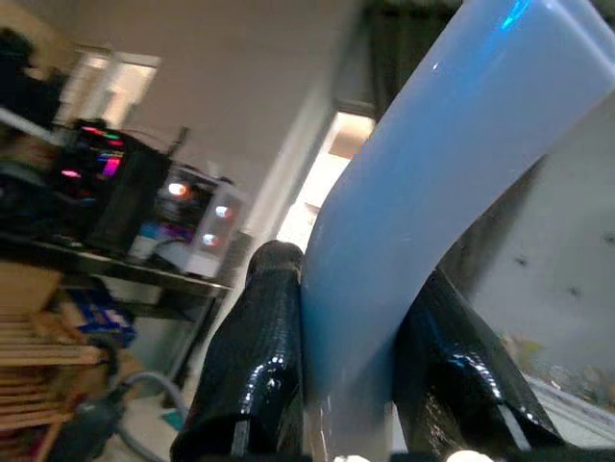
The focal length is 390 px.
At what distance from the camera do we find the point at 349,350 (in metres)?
0.070

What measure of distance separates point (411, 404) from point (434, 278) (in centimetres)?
2.1

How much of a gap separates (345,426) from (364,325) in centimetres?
2.4

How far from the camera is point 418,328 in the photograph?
0.060 m

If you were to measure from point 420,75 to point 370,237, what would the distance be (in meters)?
0.027

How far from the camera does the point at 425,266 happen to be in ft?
0.209

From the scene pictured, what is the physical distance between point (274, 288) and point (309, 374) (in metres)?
0.019

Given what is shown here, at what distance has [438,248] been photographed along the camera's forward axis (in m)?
0.064

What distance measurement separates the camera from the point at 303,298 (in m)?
0.071

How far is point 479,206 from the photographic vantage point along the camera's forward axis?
62mm

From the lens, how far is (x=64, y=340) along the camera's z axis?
958 mm

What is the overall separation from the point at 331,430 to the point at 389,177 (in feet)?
0.168

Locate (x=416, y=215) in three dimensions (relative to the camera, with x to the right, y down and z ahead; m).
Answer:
(0.017, -0.002, 0.061)

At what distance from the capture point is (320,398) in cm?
7.5

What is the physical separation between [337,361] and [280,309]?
1.7 cm

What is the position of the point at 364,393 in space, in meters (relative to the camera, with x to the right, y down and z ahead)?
(0.011, 0.032, 0.073)

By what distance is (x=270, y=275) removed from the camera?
73 millimetres

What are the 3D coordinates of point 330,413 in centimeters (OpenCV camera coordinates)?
(0.5, 3.6, 7.5)
